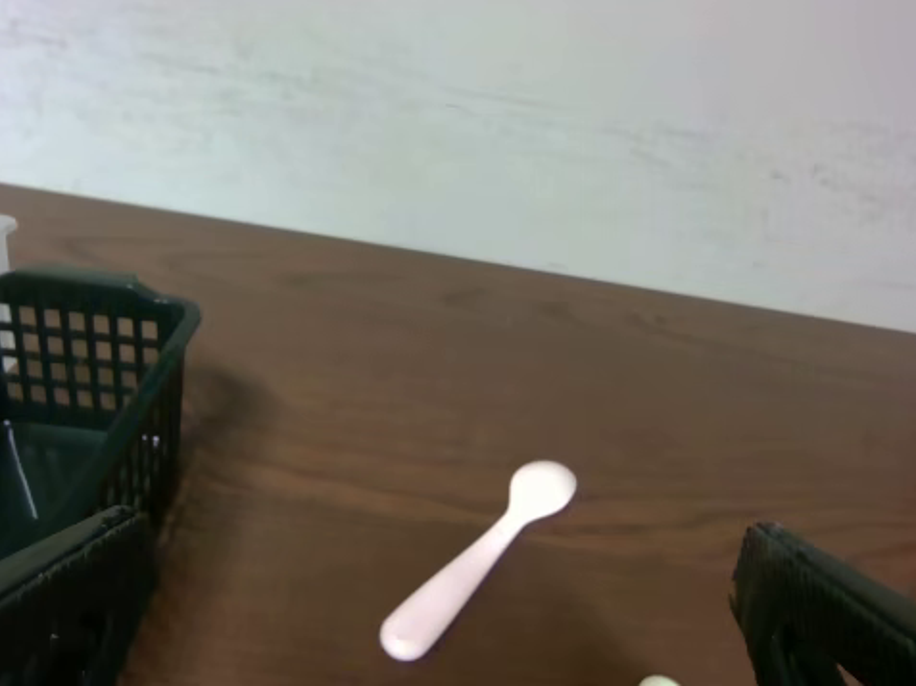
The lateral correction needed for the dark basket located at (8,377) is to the left.
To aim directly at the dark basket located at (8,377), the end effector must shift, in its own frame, down.
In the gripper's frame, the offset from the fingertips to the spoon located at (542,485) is 2.3 in right, 6.1 in down and 8.6 in forward.
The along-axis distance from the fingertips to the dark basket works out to 8.4 in.
